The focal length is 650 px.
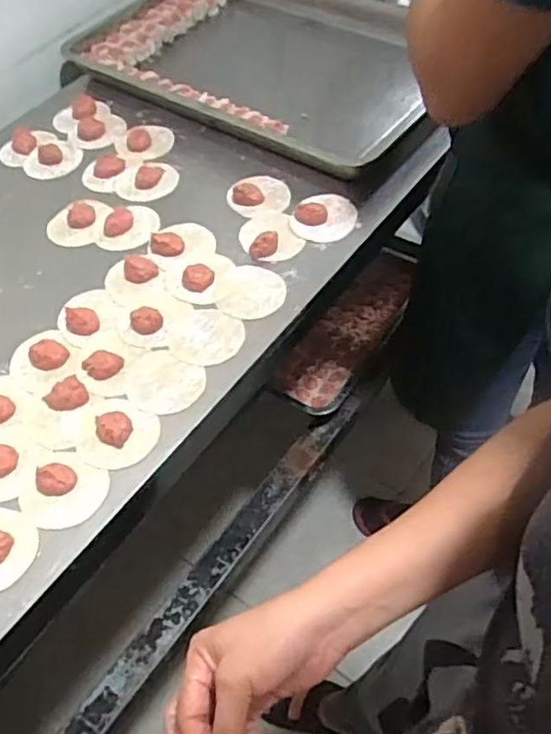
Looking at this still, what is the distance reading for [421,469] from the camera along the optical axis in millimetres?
1440

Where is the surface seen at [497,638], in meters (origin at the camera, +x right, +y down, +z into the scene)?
(0.127, 0.156, 0.364)

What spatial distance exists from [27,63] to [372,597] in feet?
3.35

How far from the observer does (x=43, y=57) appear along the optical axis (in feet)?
3.46

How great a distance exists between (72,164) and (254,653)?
0.80 metres

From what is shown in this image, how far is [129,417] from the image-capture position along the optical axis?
2.170ft

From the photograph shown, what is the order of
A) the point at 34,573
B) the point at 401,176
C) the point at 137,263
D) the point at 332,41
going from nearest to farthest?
1. the point at 34,573
2. the point at 137,263
3. the point at 401,176
4. the point at 332,41

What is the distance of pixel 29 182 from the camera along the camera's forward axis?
0.95 m

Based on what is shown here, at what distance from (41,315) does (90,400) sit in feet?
0.47

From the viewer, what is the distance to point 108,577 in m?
1.33

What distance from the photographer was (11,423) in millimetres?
673

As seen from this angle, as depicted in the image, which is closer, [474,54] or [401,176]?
[474,54]

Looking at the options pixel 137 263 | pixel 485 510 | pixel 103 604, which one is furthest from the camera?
pixel 103 604

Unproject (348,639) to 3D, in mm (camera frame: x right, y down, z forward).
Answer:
(43, 160, 373)

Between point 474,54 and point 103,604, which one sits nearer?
point 474,54

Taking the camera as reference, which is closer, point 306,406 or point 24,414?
point 24,414

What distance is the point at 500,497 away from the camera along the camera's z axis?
1.239 feet

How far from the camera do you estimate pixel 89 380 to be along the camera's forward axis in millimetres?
699

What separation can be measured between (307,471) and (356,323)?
29.8 centimetres

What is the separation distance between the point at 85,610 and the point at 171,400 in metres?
0.83

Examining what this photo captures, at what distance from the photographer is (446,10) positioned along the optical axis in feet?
1.84

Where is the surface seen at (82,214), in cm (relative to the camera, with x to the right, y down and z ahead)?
(-25.3, -20.0, 86.0)

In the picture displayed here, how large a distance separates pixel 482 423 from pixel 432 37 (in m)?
0.61
